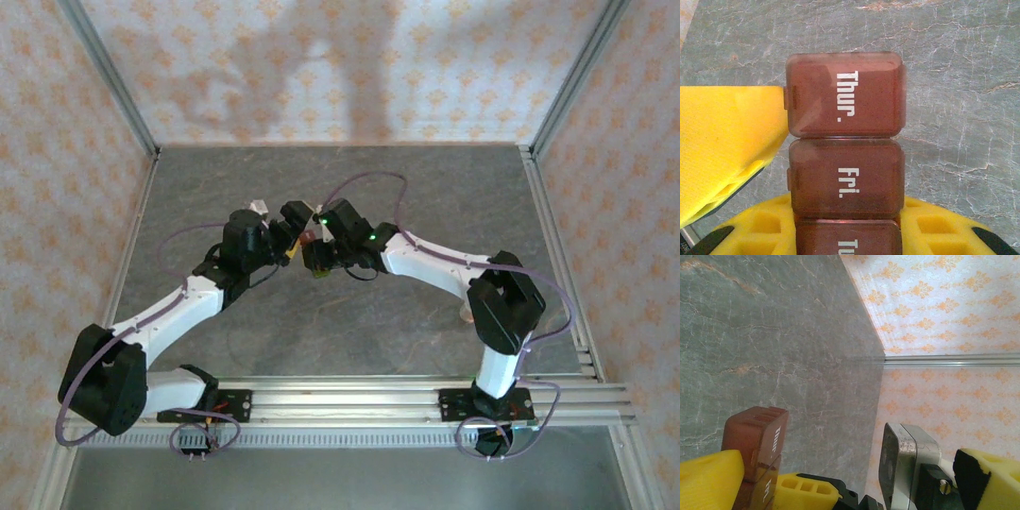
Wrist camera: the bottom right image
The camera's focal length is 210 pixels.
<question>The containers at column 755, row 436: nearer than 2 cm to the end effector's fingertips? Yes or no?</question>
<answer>no</answer>
